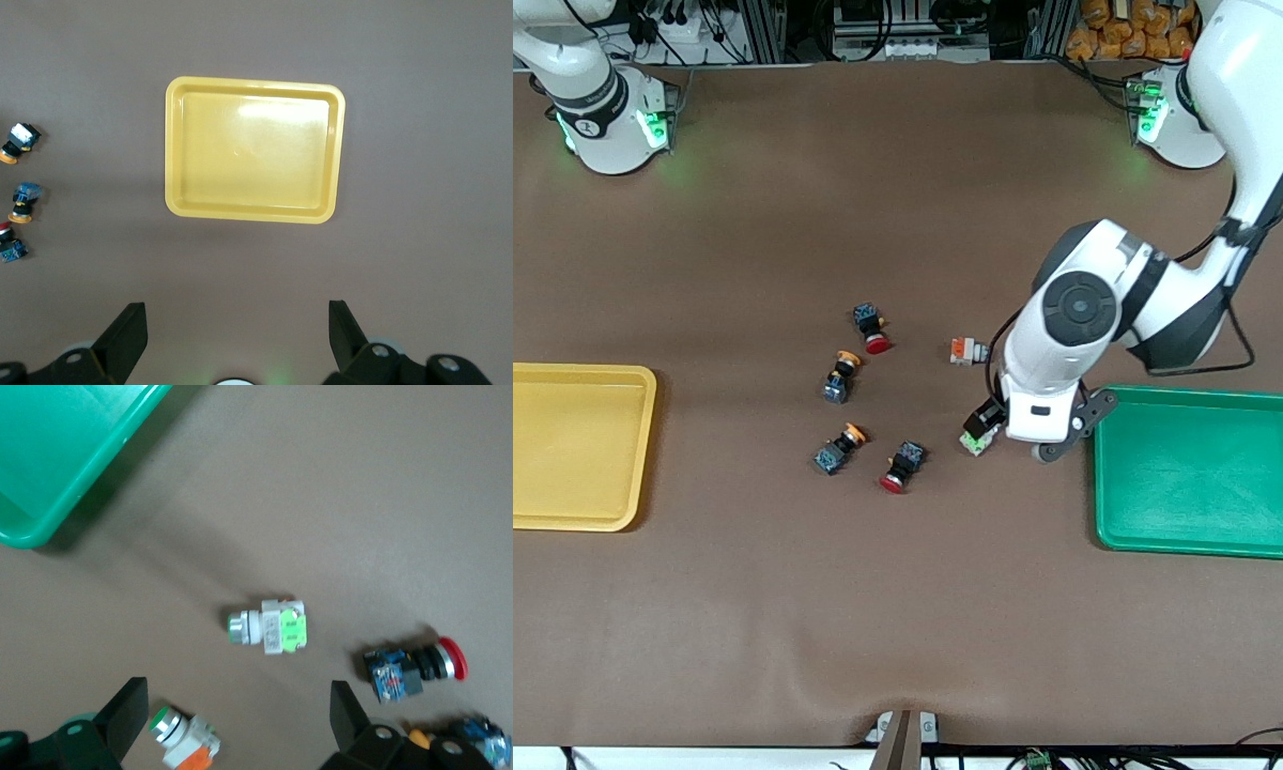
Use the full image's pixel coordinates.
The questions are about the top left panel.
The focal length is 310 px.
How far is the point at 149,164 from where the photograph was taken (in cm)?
62.0

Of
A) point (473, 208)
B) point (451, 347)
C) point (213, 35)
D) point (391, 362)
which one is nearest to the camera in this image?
point (391, 362)

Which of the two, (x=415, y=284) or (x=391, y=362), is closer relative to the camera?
(x=391, y=362)

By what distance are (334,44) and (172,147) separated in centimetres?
36.0

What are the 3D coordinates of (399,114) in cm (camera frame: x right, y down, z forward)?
(27.1, -15.1, 59.3)

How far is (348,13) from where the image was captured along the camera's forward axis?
1.846ft

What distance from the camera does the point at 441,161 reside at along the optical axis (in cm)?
60.7

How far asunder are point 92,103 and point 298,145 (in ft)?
1.344

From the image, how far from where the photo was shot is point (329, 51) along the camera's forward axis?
575 mm

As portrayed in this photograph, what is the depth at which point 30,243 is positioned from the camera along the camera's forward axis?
0.654m

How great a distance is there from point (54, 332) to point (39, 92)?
52.0 centimetres

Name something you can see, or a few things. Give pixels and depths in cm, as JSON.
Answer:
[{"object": "yellow tray", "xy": [253, 153], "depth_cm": 61.4}]

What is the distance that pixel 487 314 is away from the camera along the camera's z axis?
2.170 ft

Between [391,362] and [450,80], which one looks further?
[450,80]

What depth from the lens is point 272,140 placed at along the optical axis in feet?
1.997

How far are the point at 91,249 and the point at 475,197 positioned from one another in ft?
2.623

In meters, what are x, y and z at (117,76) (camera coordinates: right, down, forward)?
(-0.271, -0.225, 0.592)

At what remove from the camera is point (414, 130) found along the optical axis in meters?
0.597
